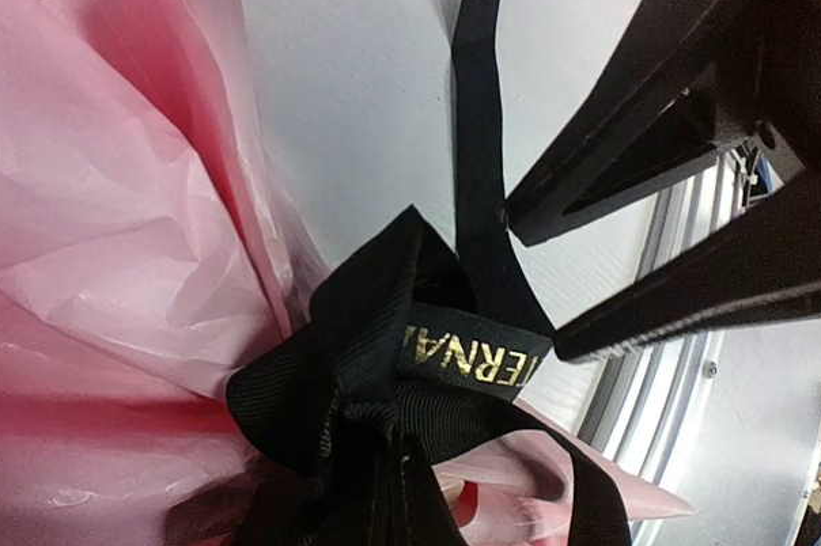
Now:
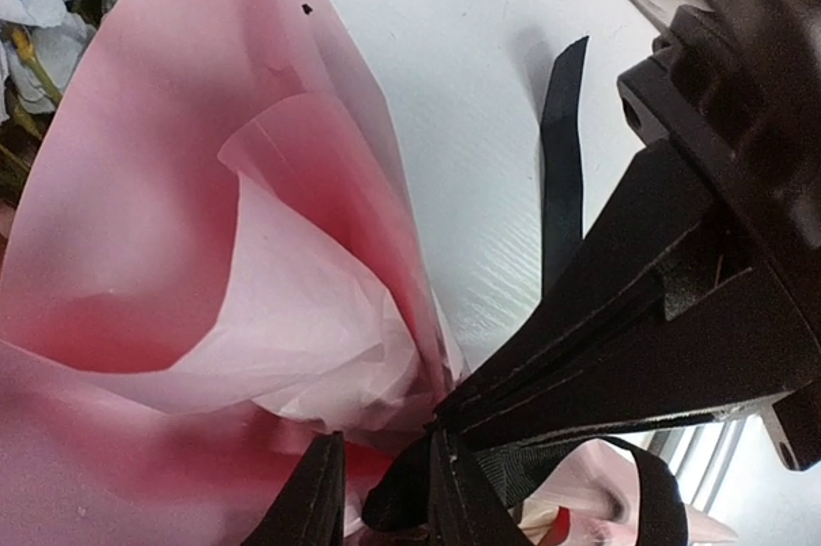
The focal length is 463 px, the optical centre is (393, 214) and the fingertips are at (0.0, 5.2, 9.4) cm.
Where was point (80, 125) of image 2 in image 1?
out of view
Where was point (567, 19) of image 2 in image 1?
out of view
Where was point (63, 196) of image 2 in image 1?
out of view
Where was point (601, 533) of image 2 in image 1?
[528, 512]
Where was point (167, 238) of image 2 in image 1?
out of view
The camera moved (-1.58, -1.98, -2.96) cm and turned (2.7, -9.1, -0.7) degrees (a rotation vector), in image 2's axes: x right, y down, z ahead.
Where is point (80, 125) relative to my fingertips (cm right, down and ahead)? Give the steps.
Same point in image 1: out of view, so can't triangulate
Depth ≈ 8.3 cm
Right of the camera ≈ -6.7 cm
Down from the camera ≈ -1.9 cm
Offset = (right, down, depth) − fingertips = (-6.7, -1.9, 8.3) − (0.0, 5.2, 9.4) = (-6.7, -7.1, -1.1) cm
Between the fingers? no
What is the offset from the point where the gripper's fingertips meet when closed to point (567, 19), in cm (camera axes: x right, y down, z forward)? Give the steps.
Same point in image 1: out of view, so can't triangulate
Depth ≈ 24.4 cm
Right of the camera ≈ 10.3 cm
Down from the camera ≈ -11.5 cm
Offset = (right, down, depth) − fingertips = (10.3, -11.5, 24.4) − (0.0, 5.2, 9.4) = (10.3, -16.7, 15.0) cm
Between the fingers? no
